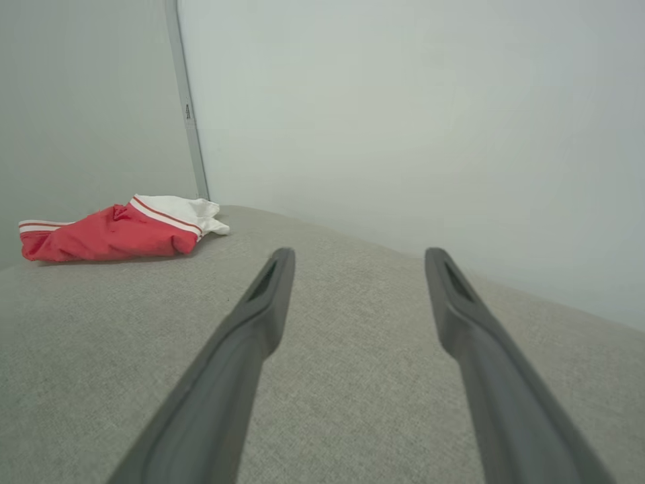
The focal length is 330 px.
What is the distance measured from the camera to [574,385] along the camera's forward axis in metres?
0.22

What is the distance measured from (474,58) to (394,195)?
0.25m

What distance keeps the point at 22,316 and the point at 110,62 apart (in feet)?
2.21

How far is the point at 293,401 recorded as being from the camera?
228 millimetres

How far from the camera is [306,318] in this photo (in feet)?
1.00

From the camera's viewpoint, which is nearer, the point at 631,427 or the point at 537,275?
the point at 631,427

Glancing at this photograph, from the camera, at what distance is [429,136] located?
1.719ft

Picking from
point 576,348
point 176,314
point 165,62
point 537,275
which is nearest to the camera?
point 576,348

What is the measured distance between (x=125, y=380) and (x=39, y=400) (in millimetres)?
60

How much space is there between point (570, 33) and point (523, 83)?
0.07 metres

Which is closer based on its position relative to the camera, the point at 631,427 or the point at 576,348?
the point at 631,427

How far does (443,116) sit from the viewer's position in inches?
19.65

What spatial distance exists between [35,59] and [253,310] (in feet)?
2.94

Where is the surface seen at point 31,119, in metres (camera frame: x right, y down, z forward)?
(-0.596, -0.252, 0.703)

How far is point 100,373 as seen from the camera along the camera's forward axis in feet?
0.87

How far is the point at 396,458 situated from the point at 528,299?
0.24m

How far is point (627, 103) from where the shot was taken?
0.34 metres

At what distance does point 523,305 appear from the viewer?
12.73 inches

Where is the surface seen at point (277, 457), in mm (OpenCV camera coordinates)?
(-27, 127, 195)

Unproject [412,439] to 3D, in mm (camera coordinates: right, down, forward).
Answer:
(55, 122, 196)

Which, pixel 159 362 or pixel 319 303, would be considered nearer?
pixel 159 362

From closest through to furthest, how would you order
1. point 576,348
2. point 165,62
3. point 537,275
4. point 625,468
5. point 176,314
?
point 625,468 → point 576,348 → point 176,314 → point 537,275 → point 165,62

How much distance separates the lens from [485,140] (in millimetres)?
468
